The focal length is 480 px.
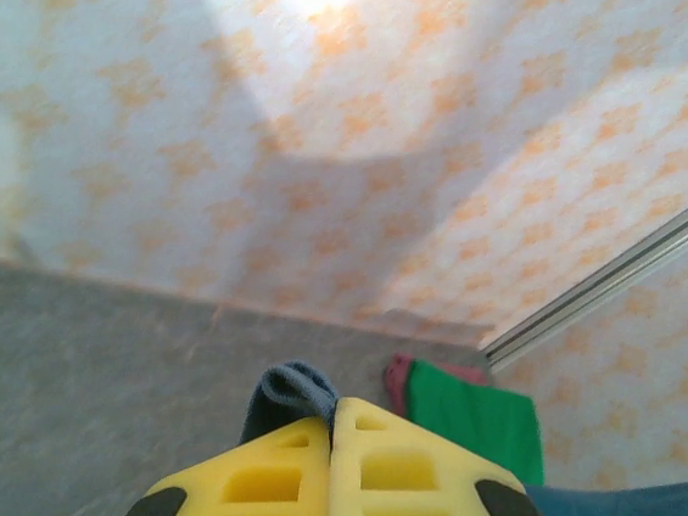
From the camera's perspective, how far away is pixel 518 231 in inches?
27.50

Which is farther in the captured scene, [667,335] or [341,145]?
[667,335]

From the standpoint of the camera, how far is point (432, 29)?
43.3 centimetres

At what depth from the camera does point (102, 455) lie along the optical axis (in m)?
0.481

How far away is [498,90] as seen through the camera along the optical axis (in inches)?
19.66

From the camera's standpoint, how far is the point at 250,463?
7.1cm

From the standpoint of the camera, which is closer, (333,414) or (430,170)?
(333,414)

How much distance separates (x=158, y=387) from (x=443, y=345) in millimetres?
533

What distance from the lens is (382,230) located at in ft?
2.098

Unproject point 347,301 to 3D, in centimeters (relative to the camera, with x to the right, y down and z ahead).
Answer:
(0.5, 6.8, 75.8)

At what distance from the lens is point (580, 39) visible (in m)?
0.469

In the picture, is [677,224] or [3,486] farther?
[677,224]

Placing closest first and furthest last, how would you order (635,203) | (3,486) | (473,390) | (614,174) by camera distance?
(3,486)
(614,174)
(635,203)
(473,390)

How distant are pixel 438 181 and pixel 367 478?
0.544 meters

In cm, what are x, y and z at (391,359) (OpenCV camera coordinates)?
(7.8, 16.9, 80.3)

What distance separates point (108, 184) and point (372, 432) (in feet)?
1.638

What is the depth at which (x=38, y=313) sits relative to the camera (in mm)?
529

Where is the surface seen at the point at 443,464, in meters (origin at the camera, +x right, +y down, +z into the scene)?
(0.014, 0.029, 0.069)

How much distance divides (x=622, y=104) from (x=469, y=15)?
0.781ft

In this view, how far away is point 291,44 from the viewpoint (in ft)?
1.368

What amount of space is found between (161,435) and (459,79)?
495mm

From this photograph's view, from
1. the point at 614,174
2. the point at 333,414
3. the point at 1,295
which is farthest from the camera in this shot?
the point at 614,174

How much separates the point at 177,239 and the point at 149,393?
0.184m
